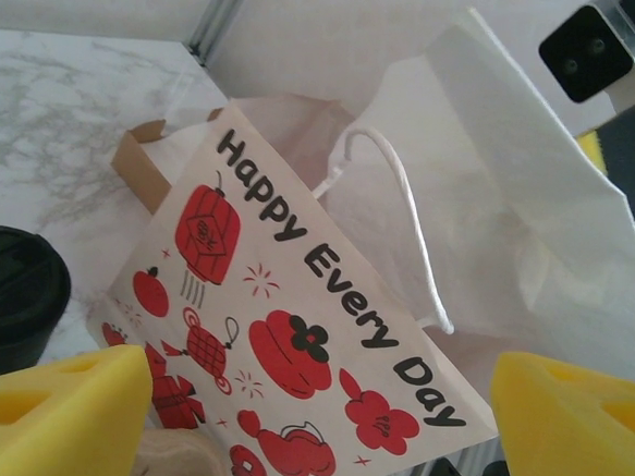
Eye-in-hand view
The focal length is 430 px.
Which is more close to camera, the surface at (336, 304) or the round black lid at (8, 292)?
surface at (336, 304)

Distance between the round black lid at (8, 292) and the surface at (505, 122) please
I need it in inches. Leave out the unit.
11.2

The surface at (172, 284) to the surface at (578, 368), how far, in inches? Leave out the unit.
9.8

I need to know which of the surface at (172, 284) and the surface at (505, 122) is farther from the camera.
surface at (172, 284)

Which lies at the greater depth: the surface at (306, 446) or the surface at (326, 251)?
surface at (306, 446)

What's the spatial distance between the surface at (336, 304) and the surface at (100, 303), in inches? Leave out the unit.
8.8

